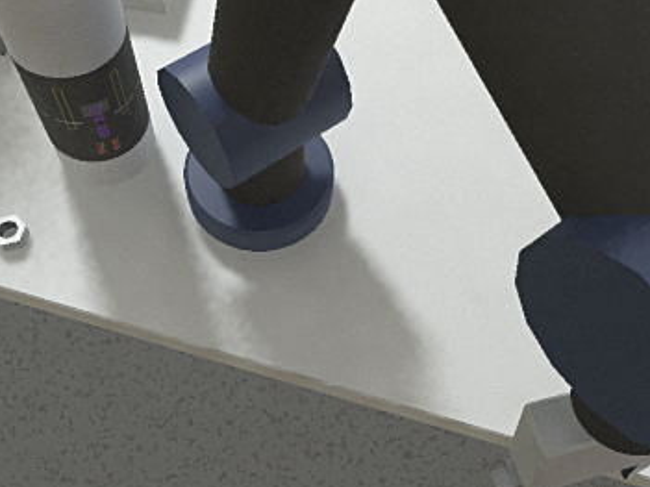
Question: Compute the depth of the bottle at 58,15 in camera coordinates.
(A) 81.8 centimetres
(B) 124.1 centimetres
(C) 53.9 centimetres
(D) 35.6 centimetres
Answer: (C)

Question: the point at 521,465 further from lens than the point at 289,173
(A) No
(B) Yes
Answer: (A)

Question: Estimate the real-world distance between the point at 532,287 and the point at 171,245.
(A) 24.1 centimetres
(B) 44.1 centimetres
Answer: (B)

